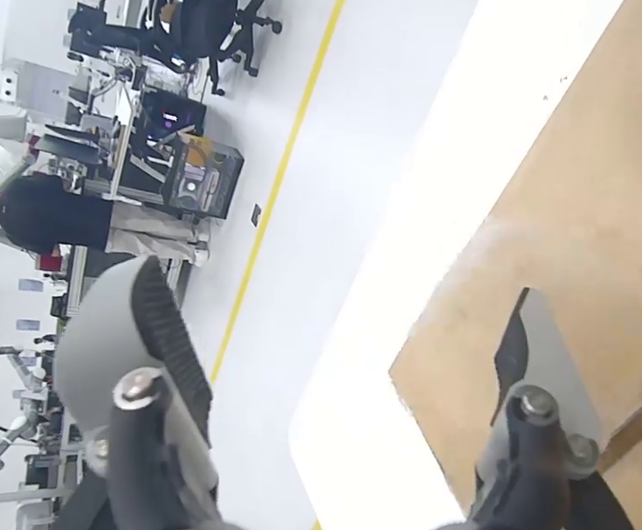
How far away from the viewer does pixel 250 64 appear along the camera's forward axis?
283.4cm

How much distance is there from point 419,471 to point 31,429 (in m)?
5.14

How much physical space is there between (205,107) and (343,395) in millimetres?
3830

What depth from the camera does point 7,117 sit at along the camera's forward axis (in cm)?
548.8

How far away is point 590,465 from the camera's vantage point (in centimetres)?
7.6

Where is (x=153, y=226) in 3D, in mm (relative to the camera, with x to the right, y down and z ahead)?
(-1216, -274, 3096)

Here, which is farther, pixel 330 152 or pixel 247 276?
pixel 247 276

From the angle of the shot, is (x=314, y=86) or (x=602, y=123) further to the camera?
(x=314, y=86)

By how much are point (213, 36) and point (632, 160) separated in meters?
2.95

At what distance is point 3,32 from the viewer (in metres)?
5.40

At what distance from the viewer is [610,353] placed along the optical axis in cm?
15.9

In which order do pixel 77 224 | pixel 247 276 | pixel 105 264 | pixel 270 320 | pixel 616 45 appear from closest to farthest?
1. pixel 616 45
2. pixel 270 320
3. pixel 247 276
4. pixel 77 224
5. pixel 105 264

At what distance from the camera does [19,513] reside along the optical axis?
431.9 centimetres

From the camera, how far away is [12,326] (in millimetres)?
5589

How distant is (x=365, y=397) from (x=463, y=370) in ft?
1.12

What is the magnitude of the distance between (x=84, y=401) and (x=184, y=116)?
13.656 ft

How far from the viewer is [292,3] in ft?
8.41

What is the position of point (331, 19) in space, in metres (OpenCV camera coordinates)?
(0.053, -1.232, 2.126)

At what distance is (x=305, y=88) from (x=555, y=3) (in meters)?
2.01

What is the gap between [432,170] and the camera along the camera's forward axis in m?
0.49

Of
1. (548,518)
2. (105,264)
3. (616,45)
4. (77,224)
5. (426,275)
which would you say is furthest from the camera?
(105,264)

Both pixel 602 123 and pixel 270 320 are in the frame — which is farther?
pixel 270 320

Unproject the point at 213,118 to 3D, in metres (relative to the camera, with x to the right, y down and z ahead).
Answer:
(-0.920, -1.254, 3.671)
